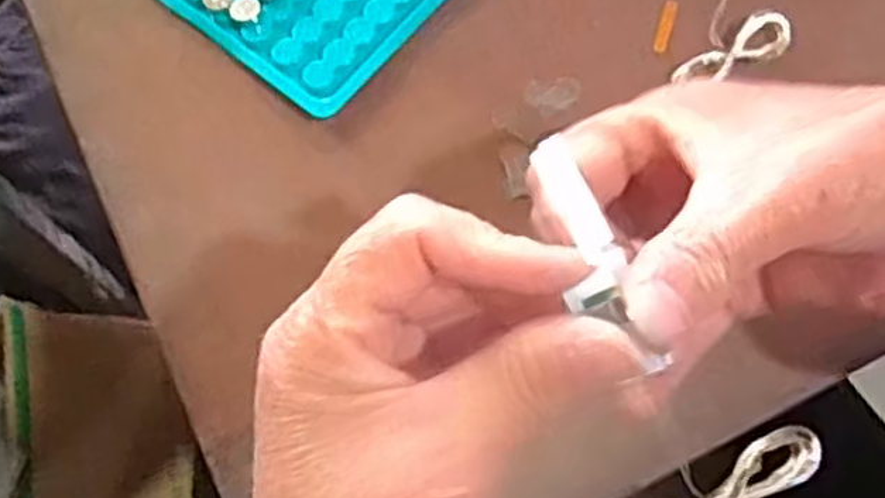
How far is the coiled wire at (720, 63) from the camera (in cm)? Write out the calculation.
Endpoints: (670, 75), (792, 28)
True size ≈ 4.6 cm
Size in the image = √((792 - 670)² + (75 - 28)²) = 131 px
Focal length ≈ 960 px
Distance = focal length × true size / size in the image = 960 × 4.6 / 131 = 33.7 cm
